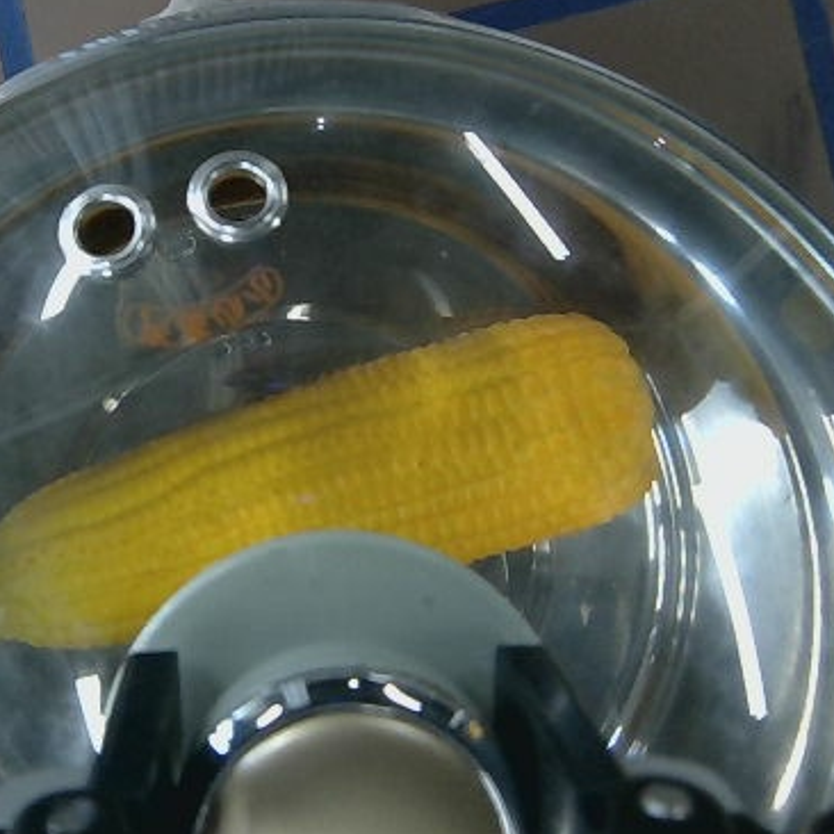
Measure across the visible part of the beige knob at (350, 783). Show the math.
Real size: about 3.2 cm
Opposite edges: (217, 783), (484, 783)
Size in the image = 484 - 217 = 267 px
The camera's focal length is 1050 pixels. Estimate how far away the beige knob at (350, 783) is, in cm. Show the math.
Depth = focal length * real size / size in the image = 1050 * 3.2 / 267 = 12.6 cm
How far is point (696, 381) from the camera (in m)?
0.22
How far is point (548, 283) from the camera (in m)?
0.23
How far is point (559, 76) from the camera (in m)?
0.19
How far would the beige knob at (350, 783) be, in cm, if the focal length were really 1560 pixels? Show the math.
Depth = focal length * real size / size in the image = 1560 * 3.2 / 267 = 18.7 cm
